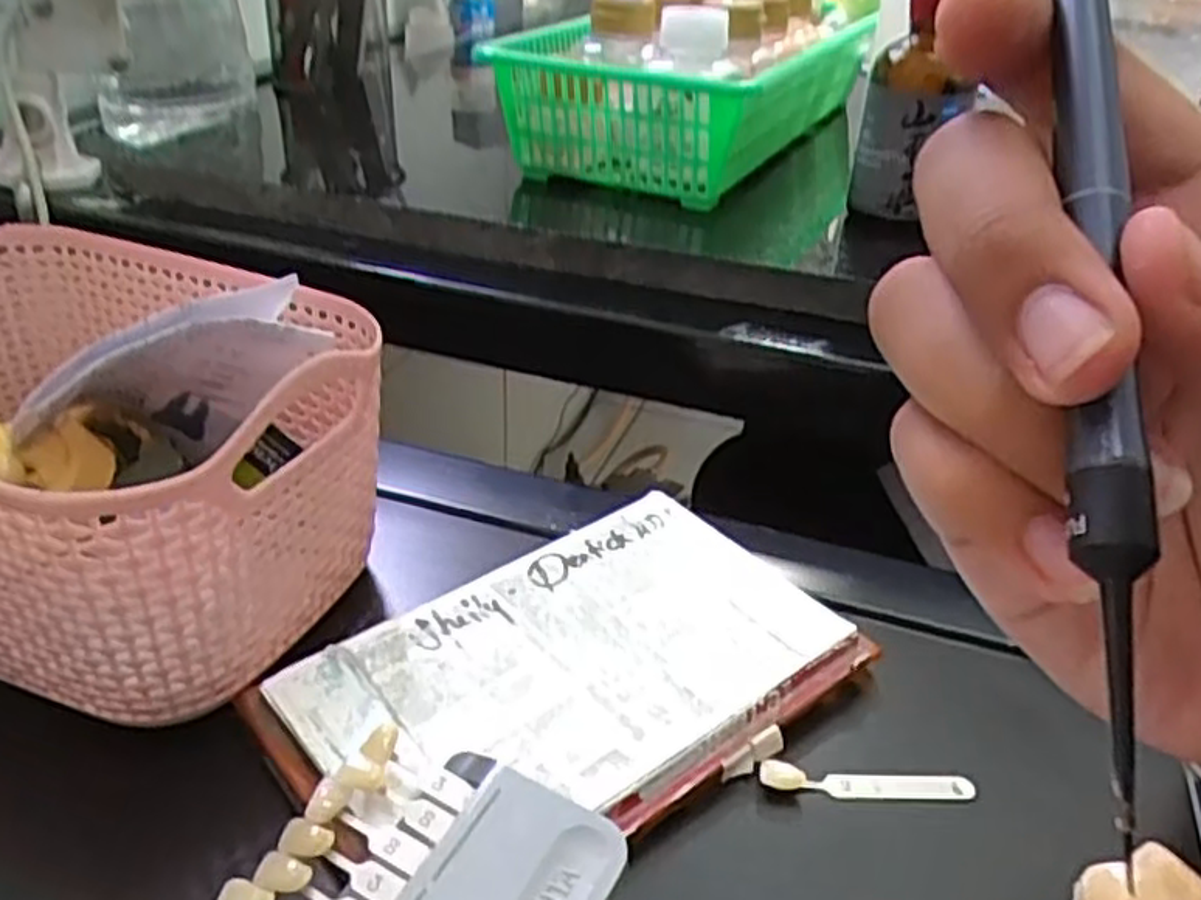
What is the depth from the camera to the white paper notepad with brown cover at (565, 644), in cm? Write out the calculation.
Edge pixels: (263, 696), (872, 648)
True size across the view ~ 16.8 cm
Size in the image = sqrt((872 - 263)**2 + (696 - 648)**2) = 611 px
Focal length ~ 970 px
Distance = focal length * true size / size in the image = 970 * 16.8 / 611 = 26.7 cm
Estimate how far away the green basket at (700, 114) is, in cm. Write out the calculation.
Edge pixels: (474, 61), (863, 59)
True size across the view ~ 20.0 cm
Size in the image = sqrt((863 - 474)**2 + (61 - 59)**2) = 389 px
Distance = focal length * true size / size in the image = 970 * 20.0 / 389 = 49.9 cm
